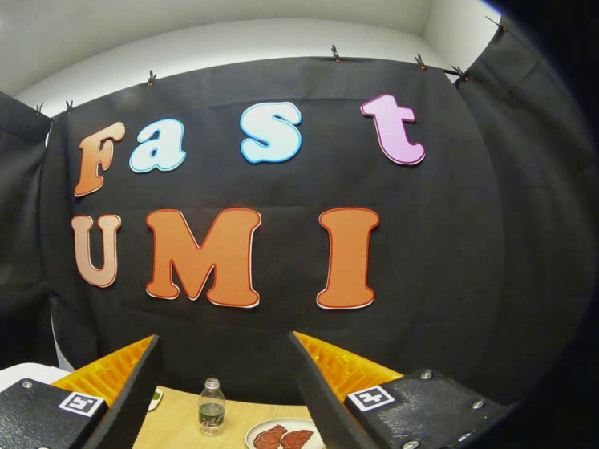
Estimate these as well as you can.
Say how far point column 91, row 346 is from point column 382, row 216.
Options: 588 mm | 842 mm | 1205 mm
1205 mm
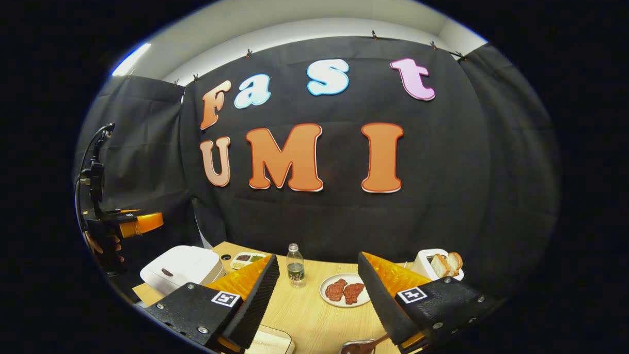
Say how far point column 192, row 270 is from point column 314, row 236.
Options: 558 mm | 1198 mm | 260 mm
558 mm
